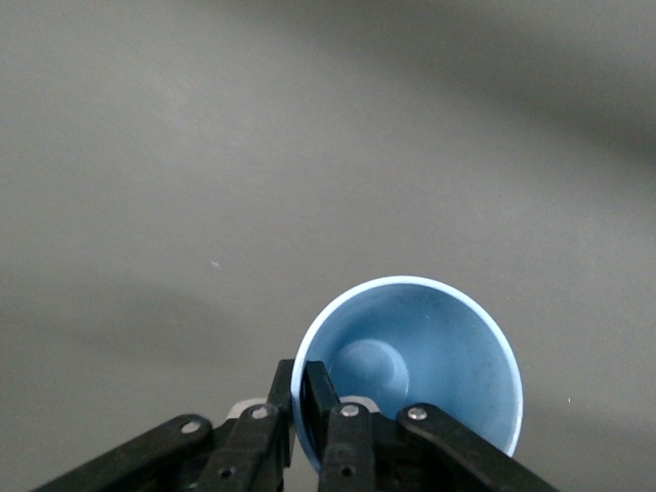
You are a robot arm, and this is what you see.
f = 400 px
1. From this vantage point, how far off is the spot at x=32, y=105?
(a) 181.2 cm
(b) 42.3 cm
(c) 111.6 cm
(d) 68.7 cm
(b) 42.3 cm
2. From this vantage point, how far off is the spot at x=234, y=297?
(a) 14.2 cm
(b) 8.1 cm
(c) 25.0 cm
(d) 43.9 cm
(d) 43.9 cm
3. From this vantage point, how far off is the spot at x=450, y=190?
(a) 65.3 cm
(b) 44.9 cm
(b) 44.9 cm
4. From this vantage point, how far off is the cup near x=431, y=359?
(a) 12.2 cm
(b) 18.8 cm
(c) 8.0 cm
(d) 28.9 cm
(b) 18.8 cm
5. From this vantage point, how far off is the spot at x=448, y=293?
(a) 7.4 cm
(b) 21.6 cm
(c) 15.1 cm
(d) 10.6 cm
(c) 15.1 cm
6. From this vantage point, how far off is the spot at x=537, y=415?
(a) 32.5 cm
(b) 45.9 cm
(b) 45.9 cm
